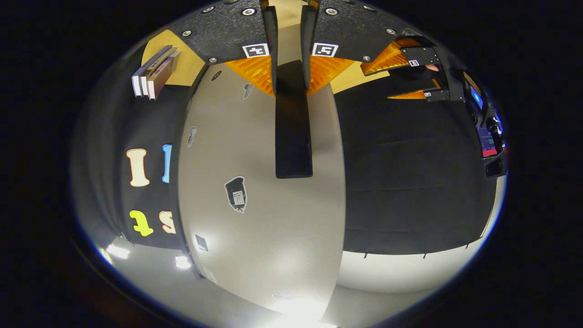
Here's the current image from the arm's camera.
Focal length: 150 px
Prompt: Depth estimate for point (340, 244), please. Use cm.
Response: I'd estimate 11.1 cm.

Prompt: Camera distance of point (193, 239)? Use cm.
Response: Somewhere near 21.8 cm.

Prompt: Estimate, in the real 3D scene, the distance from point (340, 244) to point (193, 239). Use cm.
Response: I get 30.2 cm.

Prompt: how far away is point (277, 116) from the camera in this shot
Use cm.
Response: The camera is 12.1 cm from point (277, 116).

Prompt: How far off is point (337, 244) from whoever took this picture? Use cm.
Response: About 11.2 cm from the camera.

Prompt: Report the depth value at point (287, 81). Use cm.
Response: I'd estimate 12.3 cm.

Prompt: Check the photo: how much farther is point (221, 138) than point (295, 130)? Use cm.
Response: It's 8.3 cm deeper.

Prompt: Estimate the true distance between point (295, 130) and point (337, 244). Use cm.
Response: My estimate is 12.5 cm.

